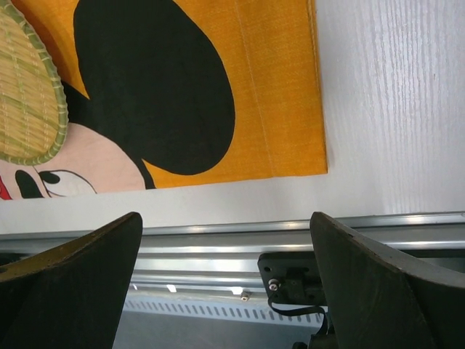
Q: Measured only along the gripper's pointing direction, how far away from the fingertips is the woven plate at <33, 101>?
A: 152 mm
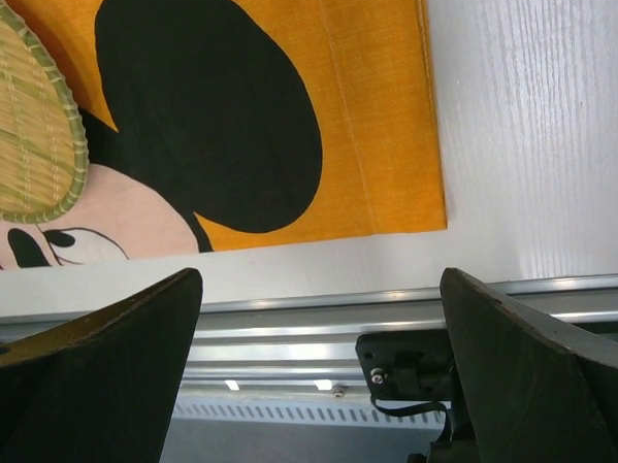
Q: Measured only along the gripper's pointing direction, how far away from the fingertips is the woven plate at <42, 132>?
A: 139 mm
